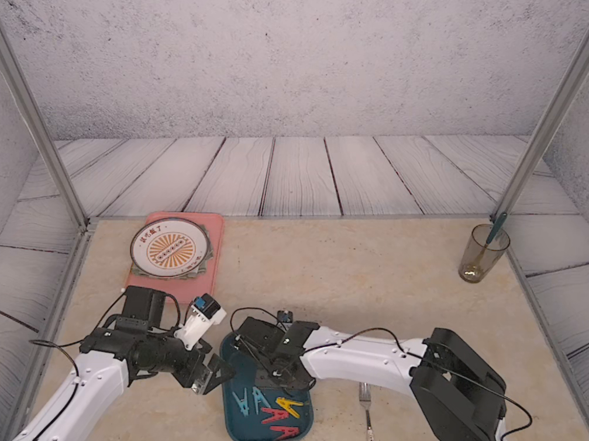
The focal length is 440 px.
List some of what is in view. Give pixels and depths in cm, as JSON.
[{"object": "silver fork", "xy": [365, 398], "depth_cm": 90.5}]
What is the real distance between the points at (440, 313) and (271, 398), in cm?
45.0
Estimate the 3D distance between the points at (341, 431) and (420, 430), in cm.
15.5
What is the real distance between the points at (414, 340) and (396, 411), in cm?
40.4
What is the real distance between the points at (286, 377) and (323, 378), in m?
0.06
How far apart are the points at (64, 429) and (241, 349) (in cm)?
31.6
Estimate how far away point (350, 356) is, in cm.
58.4
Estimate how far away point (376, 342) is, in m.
0.58
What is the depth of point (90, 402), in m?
0.51
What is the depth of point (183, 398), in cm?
90.7
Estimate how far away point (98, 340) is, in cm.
59.9
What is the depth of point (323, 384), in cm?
90.8
